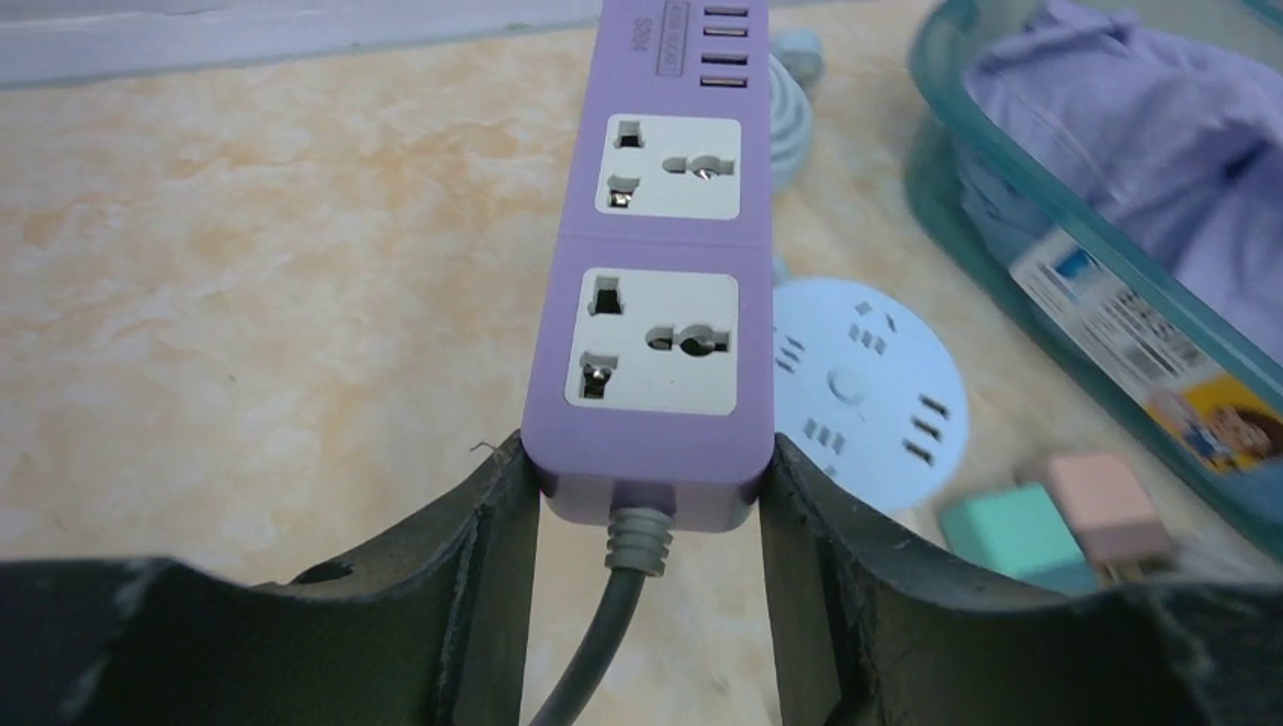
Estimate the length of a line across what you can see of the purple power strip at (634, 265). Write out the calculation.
Actual size ≈ 4.7 cm
Opposite edges: (552, 265), (770, 265)
Apparent size = 770 − 552 = 218 px
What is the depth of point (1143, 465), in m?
0.309
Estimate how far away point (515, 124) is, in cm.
35.4
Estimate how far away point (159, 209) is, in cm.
29.8
